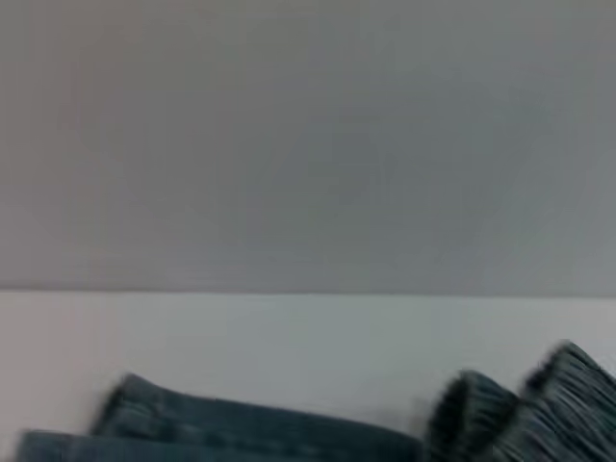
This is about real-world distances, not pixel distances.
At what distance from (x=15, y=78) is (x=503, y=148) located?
0.877 ft

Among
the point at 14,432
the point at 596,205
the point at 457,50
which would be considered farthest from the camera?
the point at 596,205

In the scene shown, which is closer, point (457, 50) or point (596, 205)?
point (457, 50)

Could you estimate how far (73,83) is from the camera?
10.29 inches

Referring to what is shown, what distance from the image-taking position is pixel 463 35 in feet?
1.00

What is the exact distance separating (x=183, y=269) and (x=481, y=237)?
203 mm

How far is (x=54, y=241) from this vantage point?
0.31 metres

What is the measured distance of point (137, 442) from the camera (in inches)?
9.78

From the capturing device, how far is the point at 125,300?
1.091 ft

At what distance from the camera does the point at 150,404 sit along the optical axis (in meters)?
0.27

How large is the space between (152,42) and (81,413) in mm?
167

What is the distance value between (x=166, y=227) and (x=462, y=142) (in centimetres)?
17.8

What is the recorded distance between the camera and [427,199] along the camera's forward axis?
36.7cm

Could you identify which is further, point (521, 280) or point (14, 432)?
point (521, 280)

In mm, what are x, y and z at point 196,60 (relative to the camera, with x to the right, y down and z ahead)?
(-48, -80, 271)

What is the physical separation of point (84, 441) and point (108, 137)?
5.38 inches

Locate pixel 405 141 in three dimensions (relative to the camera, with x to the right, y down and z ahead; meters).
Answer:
(0.059, -0.053, 0.334)

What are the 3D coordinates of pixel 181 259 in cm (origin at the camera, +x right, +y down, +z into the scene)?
(-6.9, 1.5, 33.8)

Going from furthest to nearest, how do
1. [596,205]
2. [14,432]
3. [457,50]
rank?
[596,205] → [457,50] → [14,432]

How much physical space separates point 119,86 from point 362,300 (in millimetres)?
213

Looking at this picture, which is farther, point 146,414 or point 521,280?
point 521,280

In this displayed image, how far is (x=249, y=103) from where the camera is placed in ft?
0.96

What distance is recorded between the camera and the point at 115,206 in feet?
1.00
